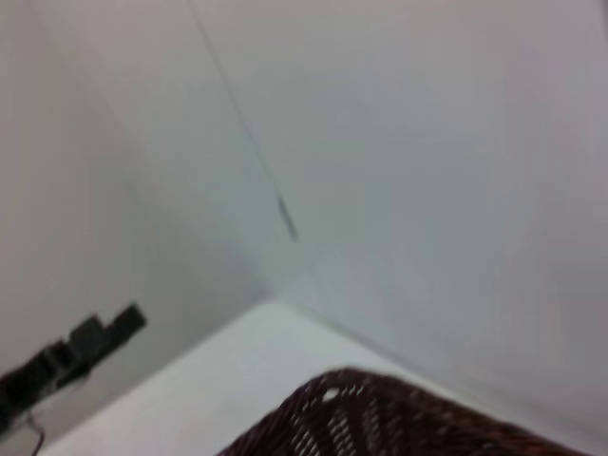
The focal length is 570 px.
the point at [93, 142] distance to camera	105.2 cm.
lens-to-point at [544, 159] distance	29.6 cm.
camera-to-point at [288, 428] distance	43.0 cm.
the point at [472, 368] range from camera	44.6 cm.
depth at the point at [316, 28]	39.8 cm.
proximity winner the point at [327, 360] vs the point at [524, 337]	The point at [524, 337].
